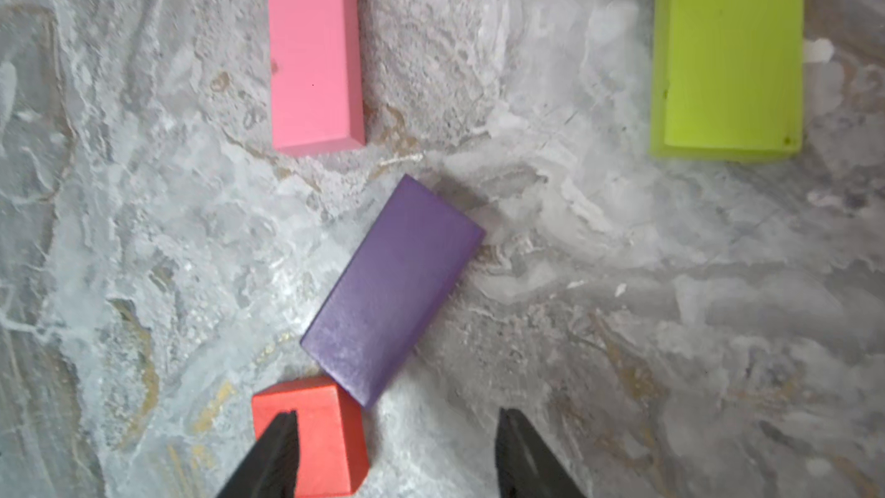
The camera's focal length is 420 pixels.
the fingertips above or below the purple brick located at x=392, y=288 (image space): below
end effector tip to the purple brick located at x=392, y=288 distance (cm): 3.8
